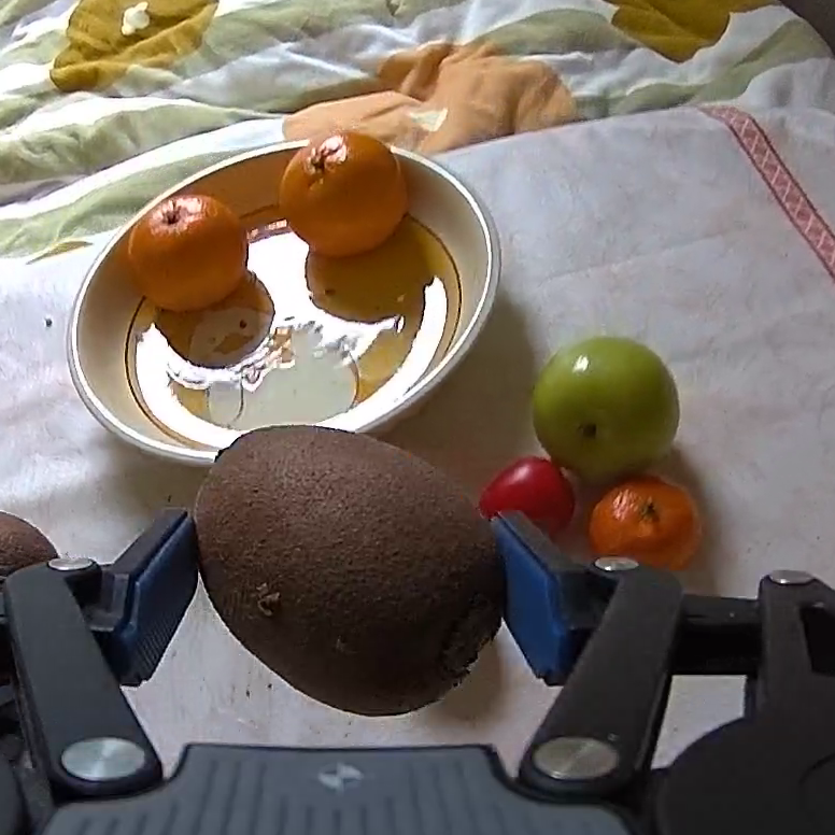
The plain kiwi near (345, 561) is approximately five centimetres in width.
The straight-line distance between the small red tomato near (531, 489) and the plain kiwi near (345, 561) is seventeen centimetres.
